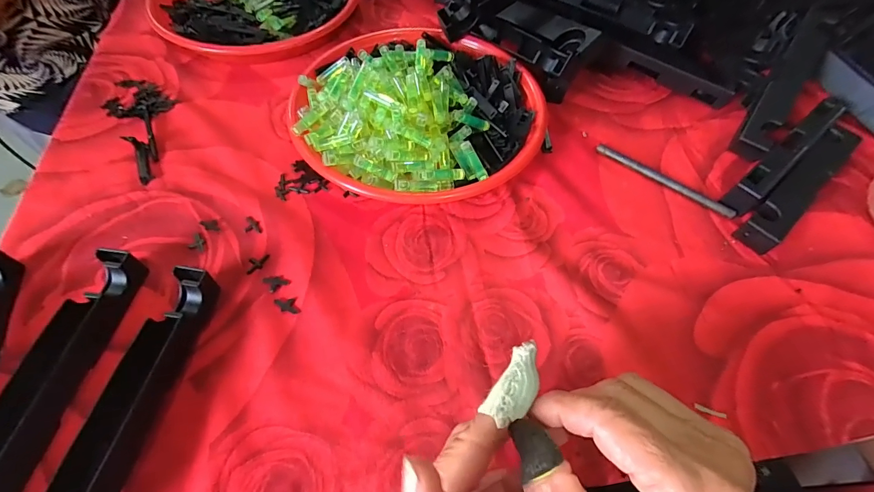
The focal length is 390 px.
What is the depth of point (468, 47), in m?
0.381
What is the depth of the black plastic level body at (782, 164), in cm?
39.4
